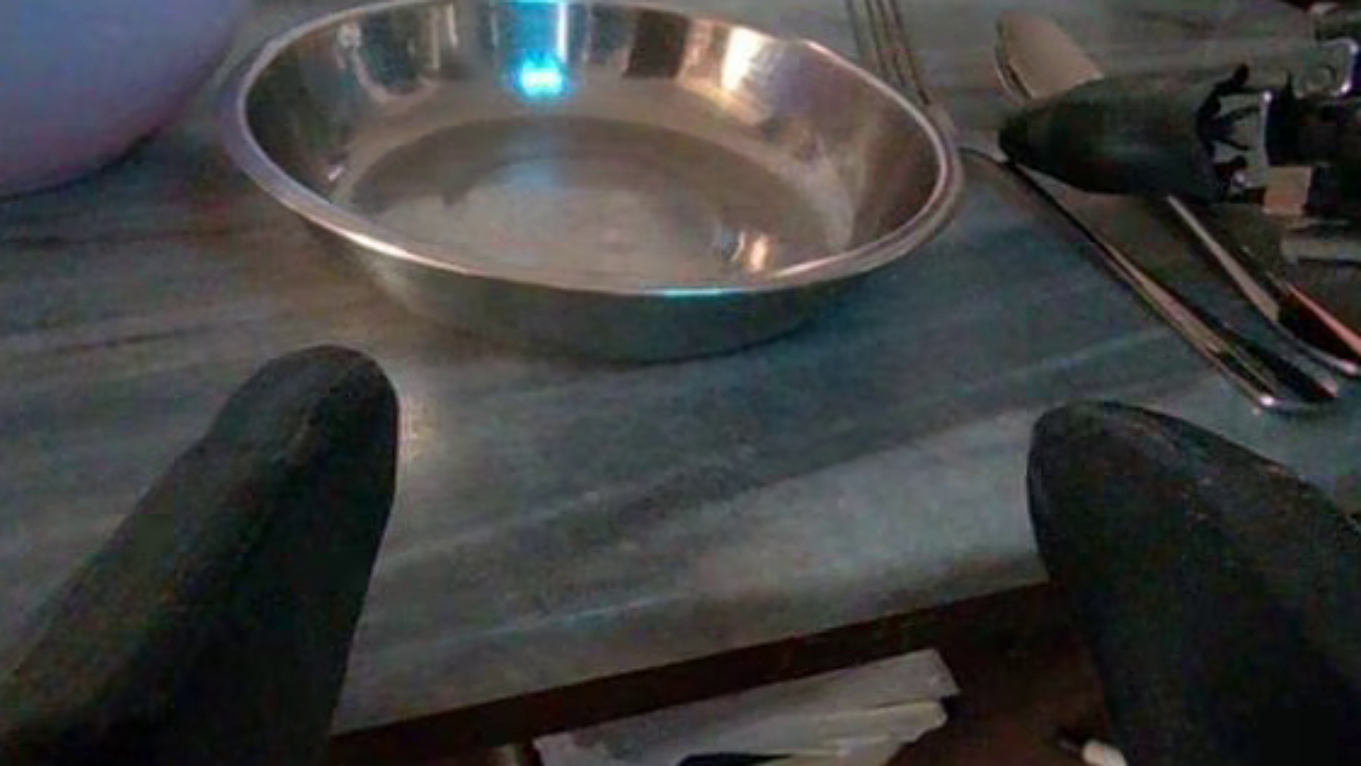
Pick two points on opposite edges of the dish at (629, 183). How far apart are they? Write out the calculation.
Real size ~ 13.9 cm
Endpoints: (219, 128), (941, 225)
Size in the image = sqrt((941 - 219)**2 + (225 - 128)**2) = 728 px
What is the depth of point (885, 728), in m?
0.687
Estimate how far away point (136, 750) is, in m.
0.055
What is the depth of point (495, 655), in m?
0.138
